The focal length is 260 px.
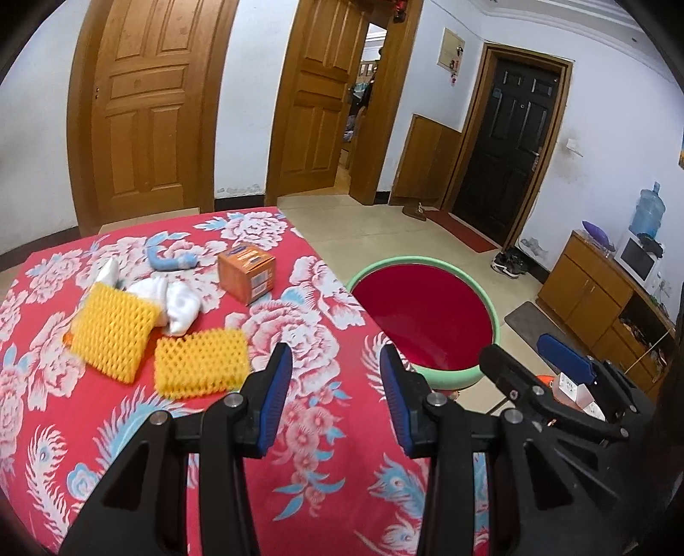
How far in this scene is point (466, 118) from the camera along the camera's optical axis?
2.00 m

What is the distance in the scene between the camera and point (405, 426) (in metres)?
0.07

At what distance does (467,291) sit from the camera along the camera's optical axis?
407 mm

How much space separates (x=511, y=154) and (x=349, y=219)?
1.71m

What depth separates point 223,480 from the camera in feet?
0.15

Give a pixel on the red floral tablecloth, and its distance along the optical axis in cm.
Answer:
(325,432), 17.5 cm

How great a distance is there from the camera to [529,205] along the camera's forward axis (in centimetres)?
174.5

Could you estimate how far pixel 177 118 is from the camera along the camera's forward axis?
116.0 cm

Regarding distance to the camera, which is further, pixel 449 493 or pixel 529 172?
pixel 529 172

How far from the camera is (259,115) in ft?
4.21

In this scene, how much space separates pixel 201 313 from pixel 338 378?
0.15 metres

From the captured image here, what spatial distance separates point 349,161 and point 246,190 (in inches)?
60.90

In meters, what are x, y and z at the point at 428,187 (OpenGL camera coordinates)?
(0.886, 0.937, -2.364)

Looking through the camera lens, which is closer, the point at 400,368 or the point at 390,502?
the point at 400,368

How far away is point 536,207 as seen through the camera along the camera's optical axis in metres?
1.69

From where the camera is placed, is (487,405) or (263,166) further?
(263,166)

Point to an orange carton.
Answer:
[247,274]

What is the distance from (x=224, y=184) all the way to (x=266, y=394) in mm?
1670

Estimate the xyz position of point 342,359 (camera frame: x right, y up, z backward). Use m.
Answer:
(0.003, -0.070, -0.235)
